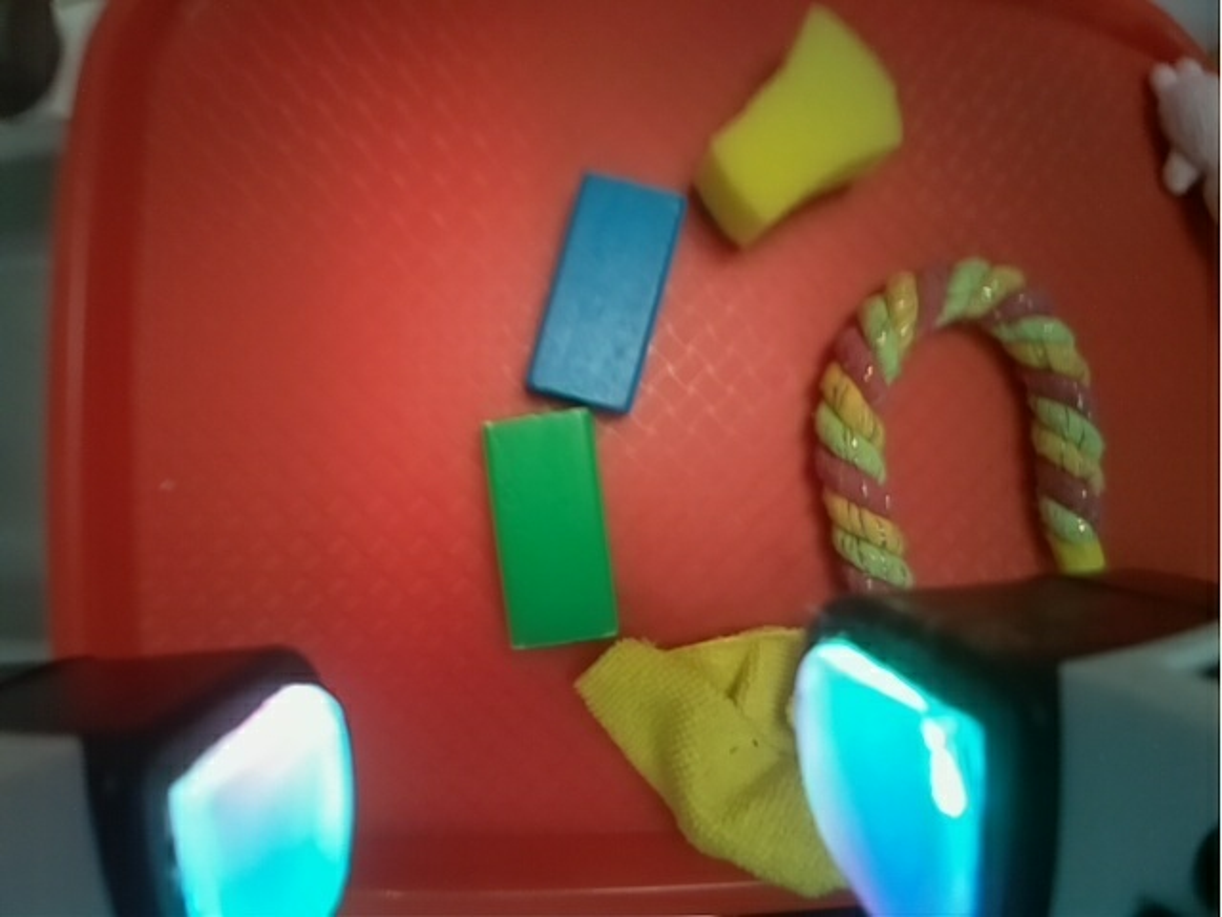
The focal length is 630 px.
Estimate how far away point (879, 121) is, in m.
0.153
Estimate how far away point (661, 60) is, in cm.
17.6
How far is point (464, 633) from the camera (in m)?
0.173
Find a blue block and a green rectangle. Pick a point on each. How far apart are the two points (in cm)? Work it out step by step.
Blue block: pixel (608, 291), depth ≈ 16.1 cm
Green rectangle: pixel (550, 530), depth ≈ 16.0 cm
Offset across the image ≈ 6.3 cm
Depth offset = 16.1 - 16.0 = 0.1 cm
Total distance = √(offset across the image² + depth offset²) = √(6.3² + 0.1²) = 6.3 cm
